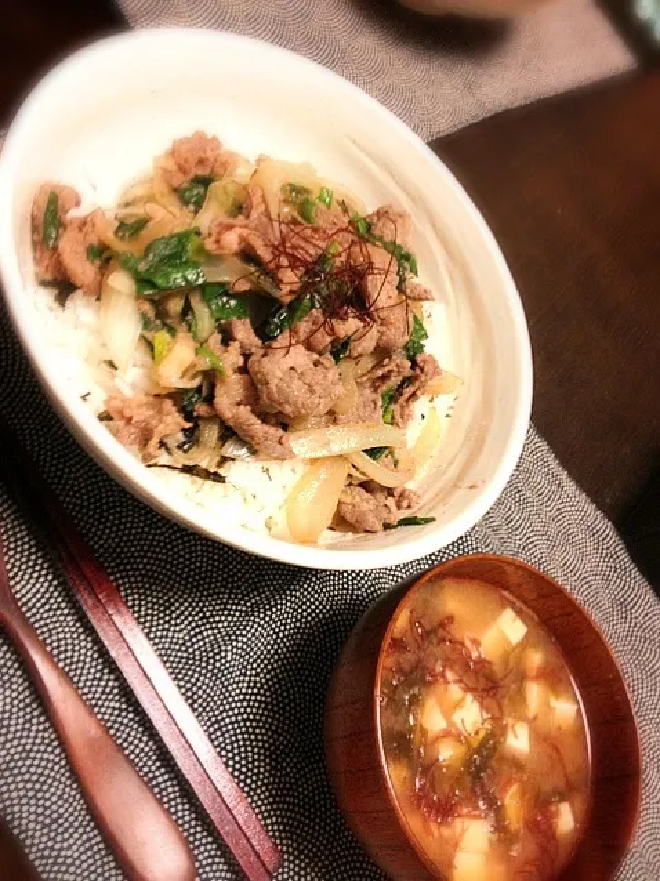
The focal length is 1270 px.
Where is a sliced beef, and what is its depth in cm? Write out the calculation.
Location: (245, 405)
Opposite edges: (210, 339), (272, 457)
Size in the image = sqrt((272 - 210)^2 + (457 - 339)^2) = 133 px
Physical size ≈ 4.2 cm
Depth = focal length * physical size / size in the image = 1270 * 4.2 / 133 = 40.1 cm
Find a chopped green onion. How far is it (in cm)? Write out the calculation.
Location: (51, 221)
Opposite edges: (50, 250), (53, 189)
Size in the image = sqrt((53 - 50)^2 + (250 - 189)^2) = 61 px
Physical size ≈ 1.9 cm
Depth = focal length * physical size / size in the image = 1270 * 1.9 / 61 = 39.6 cm
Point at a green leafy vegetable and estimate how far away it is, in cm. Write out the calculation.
Location: (167, 264)
Opposite edges: (134, 276), (203, 249)
Size in the image = sqrt((203 - 134)^2 + (276 - 249)^2) = 74 px
Physical size ≈ 2.4 cm
Depth = focal length * physical size / size in the image = 1270 * 2.4 / 74 = 41.2 cm
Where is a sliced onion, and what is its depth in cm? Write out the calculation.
Location: (300, 177)
Opposite edges: (254, 174), (362, 203)
Size in the image = sqrt((362 - 254)^2 + (203 - 174)^2) = 112 px
Physical size ≈ 3.8 cm
Depth = focal length * physical size / size in the image = 1270 * 3.8 / 112 = 43.1 cm
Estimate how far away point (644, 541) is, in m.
0.568
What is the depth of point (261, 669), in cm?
41.4
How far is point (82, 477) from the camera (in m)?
0.404
